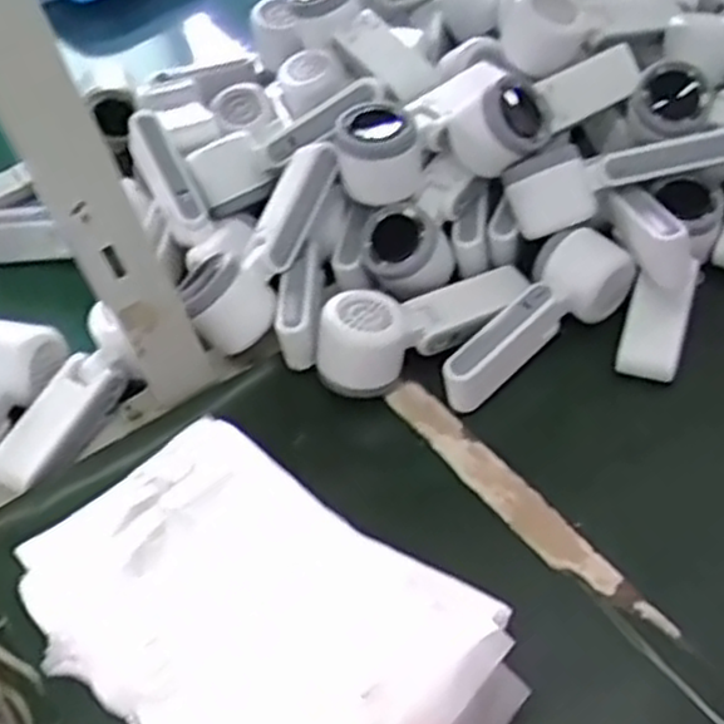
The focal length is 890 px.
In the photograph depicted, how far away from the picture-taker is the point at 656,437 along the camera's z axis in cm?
59.9

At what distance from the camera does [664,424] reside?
1.964ft

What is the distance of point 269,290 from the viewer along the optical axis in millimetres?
657

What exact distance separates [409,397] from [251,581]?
0.601 feet

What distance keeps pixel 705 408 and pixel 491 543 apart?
0.590 ft

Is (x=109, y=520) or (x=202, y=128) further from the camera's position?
(x=202, y=128)

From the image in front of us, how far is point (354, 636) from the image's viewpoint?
0.483 metres

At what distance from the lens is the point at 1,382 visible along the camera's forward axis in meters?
0.648

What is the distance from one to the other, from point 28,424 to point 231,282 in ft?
0.552

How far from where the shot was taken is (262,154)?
2.343 ft

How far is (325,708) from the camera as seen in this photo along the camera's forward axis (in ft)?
1.498

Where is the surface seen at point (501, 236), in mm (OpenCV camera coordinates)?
(106, -95, 669)

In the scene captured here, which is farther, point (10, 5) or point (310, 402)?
point (10, 5)

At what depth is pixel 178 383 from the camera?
2.062 ft

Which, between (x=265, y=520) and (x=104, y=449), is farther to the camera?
(x=104, y=449)

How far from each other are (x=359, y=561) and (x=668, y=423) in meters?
0.241

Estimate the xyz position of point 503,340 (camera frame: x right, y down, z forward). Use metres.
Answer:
(0.097, -0.014, 0.601)

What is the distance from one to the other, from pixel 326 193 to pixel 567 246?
18.3cm

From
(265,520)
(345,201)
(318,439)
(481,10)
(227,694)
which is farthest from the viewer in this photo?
(481,10)

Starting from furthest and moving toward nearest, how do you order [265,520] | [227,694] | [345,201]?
[345,201]
[265,520]
[227,694]

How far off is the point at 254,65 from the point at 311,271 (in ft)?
1.059

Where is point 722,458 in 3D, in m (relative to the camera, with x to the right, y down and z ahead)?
(0.244, 0.066, 0.581)

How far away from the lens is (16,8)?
1123mm
